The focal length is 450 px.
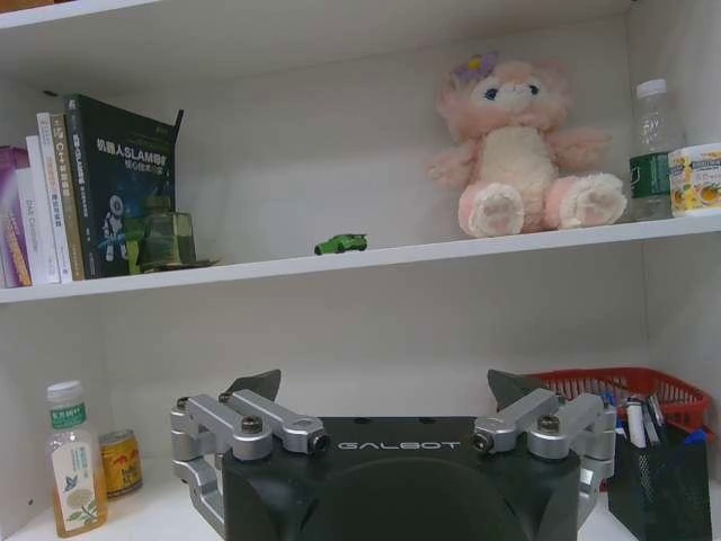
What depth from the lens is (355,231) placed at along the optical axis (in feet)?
2.474

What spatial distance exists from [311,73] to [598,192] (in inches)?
19.50

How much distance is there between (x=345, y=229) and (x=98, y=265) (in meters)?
0.374

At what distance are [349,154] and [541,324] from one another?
1.392 feet

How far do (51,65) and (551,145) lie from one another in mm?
740

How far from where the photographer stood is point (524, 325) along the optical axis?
73.2 cm

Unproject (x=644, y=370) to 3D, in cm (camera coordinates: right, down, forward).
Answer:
(44.3, 14.7, 68.8)

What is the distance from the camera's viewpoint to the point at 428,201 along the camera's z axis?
734 millimetres

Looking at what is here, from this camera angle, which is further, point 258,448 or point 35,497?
point 35,497

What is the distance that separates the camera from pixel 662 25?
0.589 meters

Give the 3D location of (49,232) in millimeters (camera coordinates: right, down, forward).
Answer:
(-443, -62, 624)

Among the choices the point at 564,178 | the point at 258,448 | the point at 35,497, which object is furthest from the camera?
the point at 35,497

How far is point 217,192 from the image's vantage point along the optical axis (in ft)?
2.564

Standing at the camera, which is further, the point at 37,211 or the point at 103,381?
the point at 103,381

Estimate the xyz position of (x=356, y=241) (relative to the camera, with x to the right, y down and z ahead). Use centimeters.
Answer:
(-0.6, -4.4, 56.0)

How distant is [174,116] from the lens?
782 millimetres

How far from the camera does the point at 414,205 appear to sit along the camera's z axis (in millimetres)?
738

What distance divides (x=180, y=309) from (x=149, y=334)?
0.080 metres

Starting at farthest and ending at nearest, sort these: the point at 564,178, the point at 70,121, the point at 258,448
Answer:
the point at 70,121 > the point at 564,178 > the point at 258,448

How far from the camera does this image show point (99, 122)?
633 mm

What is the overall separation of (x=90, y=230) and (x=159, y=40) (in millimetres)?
282

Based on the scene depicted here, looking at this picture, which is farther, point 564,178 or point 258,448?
point 564,178

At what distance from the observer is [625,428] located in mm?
526
